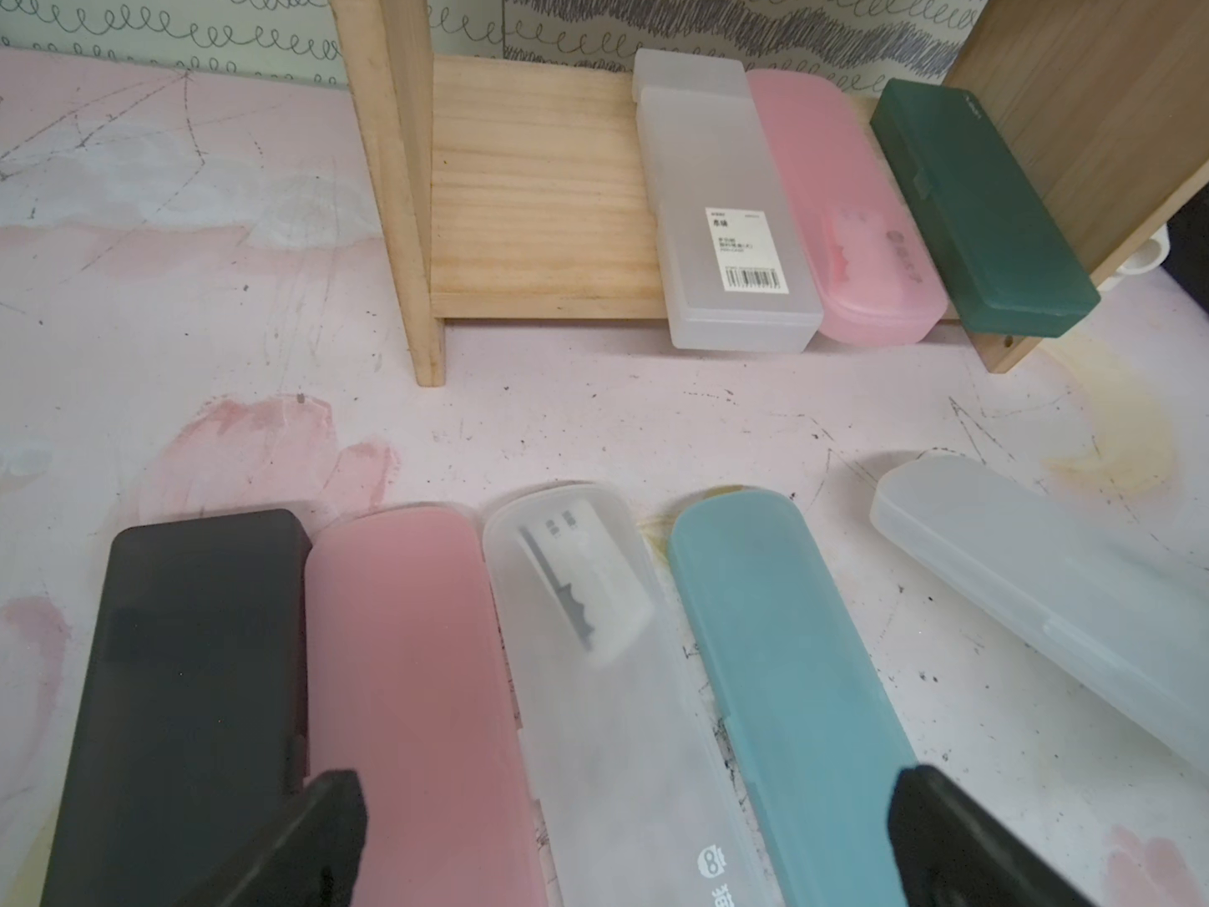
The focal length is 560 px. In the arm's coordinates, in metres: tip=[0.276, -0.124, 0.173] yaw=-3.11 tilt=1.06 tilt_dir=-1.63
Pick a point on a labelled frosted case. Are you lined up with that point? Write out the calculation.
Labelled frosted case: at (657, 862)
Where the gripper would land if it went straight down: (572, 845)
Gap right in the image ≈ 0.033 m
Gap up in the image ≈ -0.005 m
Image right, in the arm's axes = (cos(yaw), sin(yaw)) = (cos(-3.11), sin(-3.11)) = (-1.000, -0.032)
Image up, in the arm's axes = (-sin(yaw), cos(yaw)) = (0.032, -1.000)
Move = gap right · image right + gap up · image up = 0.033 · (-1.000, -0.032) + (-0.005) · (0.032, -1.000) = (-0.033, 0.004) m
Goal = tip + move = (0.276, -0.124) + (-0.033, 0.004) = (0.243, -0.120) m
Length of the move = √((-0.033)² + 0.004²) = 0.033 m
Lined up (within 0.02 m)? 0.033 ≥ 0.02, so no
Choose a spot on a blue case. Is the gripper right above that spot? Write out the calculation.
Blue case: at (813, 727)
Where the gripper would land if it went straight down: (572, 845)
Gap right in the image ≈ 0.106 m
Gap up in the image ≈ 0.043 m
Image right, in the arm's axes = (cos(yaw), sin(yaw)) = (cos(-3.11), sin(-3.11)) = (-1.000, -0.032)
Image up, in the arm's axes = (-sin(yaw), cos(yaw)) = (0.032, -1.000)
Move = gap right · image right + gap up · image up = 0.106 · (-1.000, -0.032) + 0.043 · (0.032, -1.000) = (-0.105, -0.046) m
Goal = tip + move = (0.276, -0.124) + (-0.105, -0.046) = (0.171, -0.170) m
Length of the move = √((-0.105)² + (-0.046)²) = 0.115 m
Lined up (within 0.02 m)? 0.115 ≥ 0.02, so no
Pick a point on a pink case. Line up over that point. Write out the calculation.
Pink case: at (880, 284)
Where the gripper would land if it went straight down: (572, 845)
Gap right in the image ≈ 0.143 m
Gap up in the image ≈ 0.231 m
Image right, in the arm's axes = (cos(yaw), sin(yaw)) = (cos(-3.11), sin(-3.11)) = (-1.000, -0.032)
Image up, in the arm's axes = (-sin(yaw), cos(yaw)) = (0.032, -1.000)
Move = gap right · image right + gap up · image up = 0.143 · (-1.000, -0.032) + 0.231 · (0.032, -1.000) = (-0.136, -0.236) m
Goal = tip + move = (0.276, -0.124) + (-0.136, -0.236) = (0.140, -0.360) m
Length of the move = √((-0.136)² + (-0.236)²) = 0.272 m
Lined up to begin with (within 0.02 m)? 0.272 ≥ 0.02, so no
